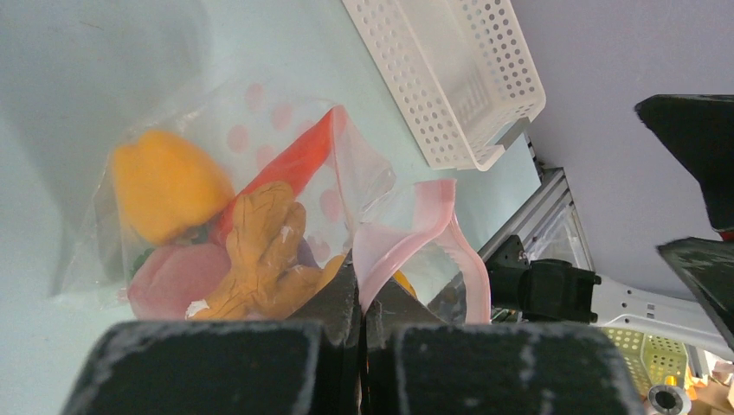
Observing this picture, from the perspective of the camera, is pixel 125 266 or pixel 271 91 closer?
pixel 125 266

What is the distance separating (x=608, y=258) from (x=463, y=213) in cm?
42.4

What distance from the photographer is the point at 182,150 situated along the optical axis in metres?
0.296

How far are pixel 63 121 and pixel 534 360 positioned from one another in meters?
0.361

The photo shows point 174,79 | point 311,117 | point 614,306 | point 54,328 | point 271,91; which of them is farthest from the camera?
point 614,306

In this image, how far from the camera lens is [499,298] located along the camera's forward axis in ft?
1.724

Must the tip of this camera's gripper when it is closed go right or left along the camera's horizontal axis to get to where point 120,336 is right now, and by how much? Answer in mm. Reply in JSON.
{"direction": "left", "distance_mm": 21}

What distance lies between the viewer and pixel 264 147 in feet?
1.235

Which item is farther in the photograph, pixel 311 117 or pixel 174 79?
pixel 311 117

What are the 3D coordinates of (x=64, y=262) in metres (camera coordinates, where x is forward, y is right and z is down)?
(0.278, -0.231, 0.041)

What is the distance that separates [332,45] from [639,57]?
18.34 inches

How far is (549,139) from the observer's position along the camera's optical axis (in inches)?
28.15

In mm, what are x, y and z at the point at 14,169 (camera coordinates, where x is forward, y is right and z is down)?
(265, -255, -28)

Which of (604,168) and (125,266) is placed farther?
(604,168)

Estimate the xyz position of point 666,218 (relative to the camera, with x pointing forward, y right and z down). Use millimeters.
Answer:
(646, 519, 18)

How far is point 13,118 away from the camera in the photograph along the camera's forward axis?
0.871 feet

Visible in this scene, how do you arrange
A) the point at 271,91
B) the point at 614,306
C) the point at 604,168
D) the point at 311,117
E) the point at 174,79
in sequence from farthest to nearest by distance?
the point at 604,168 → the point at 614,306 → the point at 311,117 → the point at 271,91 → the point at 174,79

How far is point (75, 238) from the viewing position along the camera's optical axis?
28.3cm

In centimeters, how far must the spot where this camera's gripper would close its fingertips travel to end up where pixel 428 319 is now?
7.2

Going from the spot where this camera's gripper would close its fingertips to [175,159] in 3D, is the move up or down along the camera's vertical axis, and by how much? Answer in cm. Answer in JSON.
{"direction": "up", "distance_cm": 5.7}

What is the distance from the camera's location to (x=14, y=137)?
0.265m

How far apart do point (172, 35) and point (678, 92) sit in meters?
0.667

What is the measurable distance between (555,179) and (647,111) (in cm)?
54.9

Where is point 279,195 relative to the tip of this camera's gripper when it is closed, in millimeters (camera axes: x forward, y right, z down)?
(79, -54, -26)

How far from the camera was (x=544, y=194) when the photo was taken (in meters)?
0.687

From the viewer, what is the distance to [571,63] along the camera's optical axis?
618 mm

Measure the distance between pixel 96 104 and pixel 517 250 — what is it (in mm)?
581
